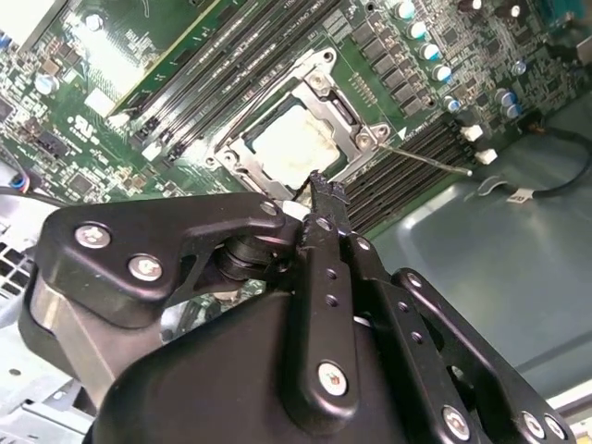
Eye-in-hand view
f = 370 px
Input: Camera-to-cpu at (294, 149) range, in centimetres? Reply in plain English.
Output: The distance between the lens and the cpu at (294, 149) is 22.2 cm.
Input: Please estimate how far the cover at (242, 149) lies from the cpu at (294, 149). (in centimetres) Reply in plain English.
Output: Taking depth into account, the cover at (242, 149) and the cpu at (294, 149) are 3.1 cm apart.
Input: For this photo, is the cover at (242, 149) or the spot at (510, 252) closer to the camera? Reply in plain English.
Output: Comparing the cover at (242, 149) with the spot at (510, 252), the nearer to the camera is the spot at (510, 252).
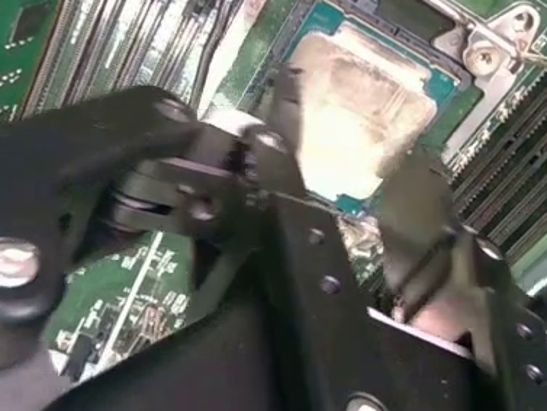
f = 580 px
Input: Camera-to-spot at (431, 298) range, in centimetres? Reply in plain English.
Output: The distance between the lens and the spot at (431, 298) is 12.0 cm.
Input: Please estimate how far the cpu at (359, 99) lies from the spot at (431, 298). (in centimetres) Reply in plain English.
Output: Taking depth into account, the cpu at (359, 99) and the spot at (431, 298) are 5.9 cm apart.
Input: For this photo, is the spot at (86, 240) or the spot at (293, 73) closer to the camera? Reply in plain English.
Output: Comparing the spot at (86, 240) with the spot at (293, 73), the nearer to the camera is the spot at (86, 240).
